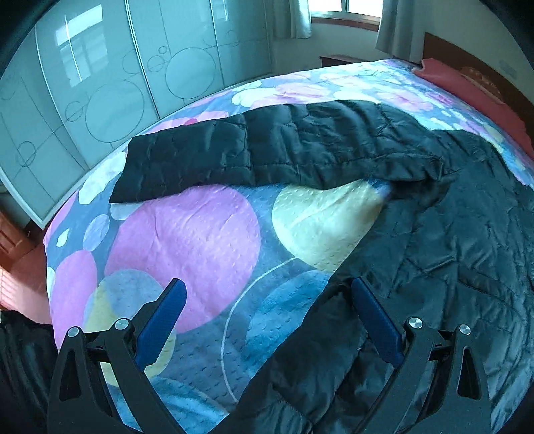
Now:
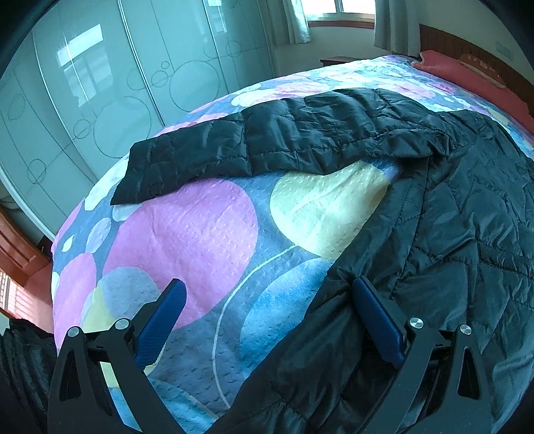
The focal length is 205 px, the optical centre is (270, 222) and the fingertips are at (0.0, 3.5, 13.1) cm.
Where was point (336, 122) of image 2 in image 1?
[338, 136]
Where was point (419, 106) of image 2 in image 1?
[417, 127]
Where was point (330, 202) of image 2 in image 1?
[327, 218]
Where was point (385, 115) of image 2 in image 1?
[386, 136]
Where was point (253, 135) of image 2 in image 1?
[256, 143]
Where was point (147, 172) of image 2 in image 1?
[147, 171]
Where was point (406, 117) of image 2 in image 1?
[404, 139]
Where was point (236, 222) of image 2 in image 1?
[239, 231]
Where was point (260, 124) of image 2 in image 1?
[263, 131]
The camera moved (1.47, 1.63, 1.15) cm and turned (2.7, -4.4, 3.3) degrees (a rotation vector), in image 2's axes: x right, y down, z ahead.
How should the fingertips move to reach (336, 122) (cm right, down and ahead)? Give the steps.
In image 1: (338, 136)
Lens distortion: too large to triangulate
Estimated depth ≈ 18.7 cm
Right of the camera ≈ 6.9 cm
Down from the camera ≈ -10.4 cm
From the fingertips = (right, down, depth) − fingertips = (6.9, -10.4, 18.7) − (0.0, 3.5, 13.1) = (6.9, -13.9, 5.6) cm
Between the fingers? no
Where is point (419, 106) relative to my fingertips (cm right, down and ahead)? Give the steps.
In image 1: (417, 127)
Lens distortion: too large to triangulate
Estimated depth ≈ 16.0 cm
Right of the camera ≈ 17.2 cm
Down from the camera ≈ -13.4 cm
From the fingertips = (right, down, depth) − fingertips = (17.2, -13.4, 16.0) − (0.0, 3.5, 13.1) = (17.2, -16.9, 2.9) cm
Between the fingers? no
